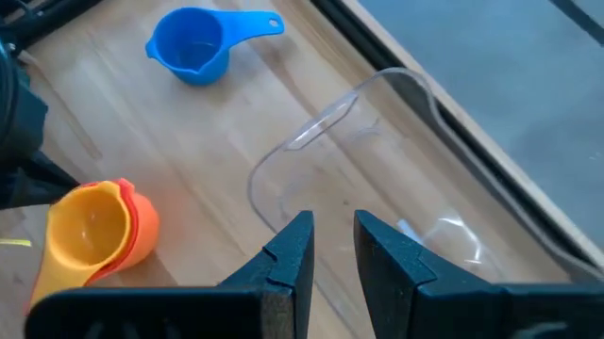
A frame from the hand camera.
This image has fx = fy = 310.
If the blue cup at (x=198, y=32) were dragged vertically to the bottom of the photo, would the bottom-left quarter contain it? Answer: yes
Would pushing the blue cup at (x=198, y=32) to the right, as seen from the camera, move it toward the small yellow plastic scoop cup at (x=89, y=217)? Answer: no
Turning the photo upside down by flipping it top to bottom, on which side would the small yellow plastic scoop cup at (x=89, y=217) appear, right or left? Answer: left
Ranked by vertical place in the image, with rank 1 nearest the top edge, which of the small yellow plastic scoop cup at (x=89, y=217) or the blue cup at (x=198, y=32) has the lower-numbered rank? Answer: the blue cup
